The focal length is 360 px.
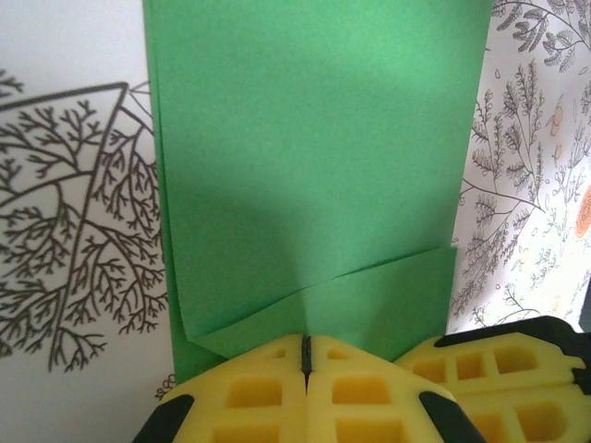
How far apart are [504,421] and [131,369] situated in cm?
8.4

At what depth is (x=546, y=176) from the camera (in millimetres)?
178

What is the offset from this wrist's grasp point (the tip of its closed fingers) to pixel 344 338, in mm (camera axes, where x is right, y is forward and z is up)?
(12, 13, 0)

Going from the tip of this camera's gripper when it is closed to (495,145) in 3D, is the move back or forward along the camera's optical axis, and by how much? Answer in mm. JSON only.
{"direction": "forward", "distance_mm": 43}

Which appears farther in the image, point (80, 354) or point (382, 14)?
point (382, 14)

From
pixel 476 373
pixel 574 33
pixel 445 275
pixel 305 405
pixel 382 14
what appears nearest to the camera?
pixel 305 405

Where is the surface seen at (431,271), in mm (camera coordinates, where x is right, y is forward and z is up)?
(46, 125, -17)

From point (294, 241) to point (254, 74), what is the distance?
0.123 ft

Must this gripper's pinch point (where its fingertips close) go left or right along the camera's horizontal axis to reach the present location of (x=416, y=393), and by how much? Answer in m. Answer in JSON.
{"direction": "right", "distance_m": 0.019}

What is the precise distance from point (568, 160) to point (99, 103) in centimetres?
22.5

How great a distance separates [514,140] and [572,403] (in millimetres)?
102

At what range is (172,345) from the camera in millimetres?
72

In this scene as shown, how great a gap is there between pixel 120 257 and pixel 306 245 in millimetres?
42

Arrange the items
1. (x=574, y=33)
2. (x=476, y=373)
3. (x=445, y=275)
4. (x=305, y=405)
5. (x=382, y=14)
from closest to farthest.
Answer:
(x=305, y=405) → (x=382, y=14) → (x=476, y=373) → (x=445, y=275) → (x=574, y=33)

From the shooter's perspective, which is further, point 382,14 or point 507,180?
point 507,180

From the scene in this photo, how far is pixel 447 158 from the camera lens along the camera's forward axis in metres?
0.117

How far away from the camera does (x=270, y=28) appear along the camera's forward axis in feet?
0.225

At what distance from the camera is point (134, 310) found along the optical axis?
0.065m

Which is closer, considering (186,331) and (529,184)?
(186,331)

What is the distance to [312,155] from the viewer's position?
8.2 cm

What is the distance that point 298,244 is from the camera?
0.284ft

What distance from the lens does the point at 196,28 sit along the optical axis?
0.060 metres

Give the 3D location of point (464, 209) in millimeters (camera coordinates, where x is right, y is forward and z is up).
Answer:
(62, 133, 5)

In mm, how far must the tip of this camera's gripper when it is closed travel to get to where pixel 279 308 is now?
17

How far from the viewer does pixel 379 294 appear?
11.0 centimetres

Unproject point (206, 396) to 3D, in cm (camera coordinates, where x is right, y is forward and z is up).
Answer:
(-1.6, 6.4, -3.1)
